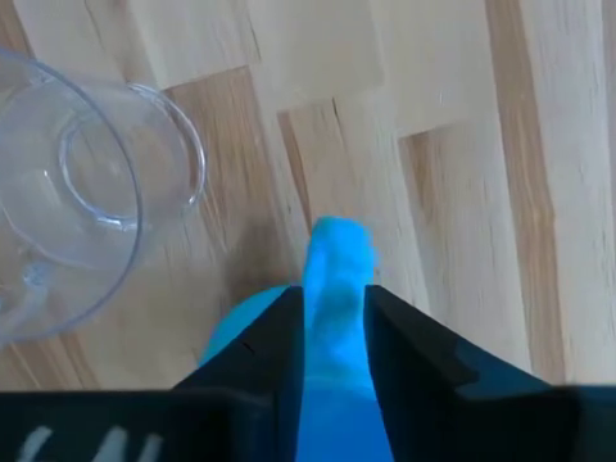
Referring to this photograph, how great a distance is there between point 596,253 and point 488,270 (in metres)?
0.049

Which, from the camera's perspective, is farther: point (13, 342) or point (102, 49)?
point (13, 342)

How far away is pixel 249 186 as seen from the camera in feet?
0.590

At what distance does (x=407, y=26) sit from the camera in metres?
0.163

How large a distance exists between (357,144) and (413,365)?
0.120 meters

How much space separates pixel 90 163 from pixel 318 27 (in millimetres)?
110

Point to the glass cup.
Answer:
(60, 193)

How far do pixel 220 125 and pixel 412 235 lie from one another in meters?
0.096

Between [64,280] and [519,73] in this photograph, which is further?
[64,280]

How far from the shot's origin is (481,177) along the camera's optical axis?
0.593 feet

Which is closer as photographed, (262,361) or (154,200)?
(262,361)

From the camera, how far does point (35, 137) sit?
17.2 cm

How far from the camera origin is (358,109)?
172 mm

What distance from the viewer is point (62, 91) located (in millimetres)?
167

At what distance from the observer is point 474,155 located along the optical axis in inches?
7.01

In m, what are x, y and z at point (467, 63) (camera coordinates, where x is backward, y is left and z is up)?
(-0.168, -0.064, 0.067)

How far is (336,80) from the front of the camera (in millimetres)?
169

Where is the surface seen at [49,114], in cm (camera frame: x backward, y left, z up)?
(-16.9, 10.7, 4.8)
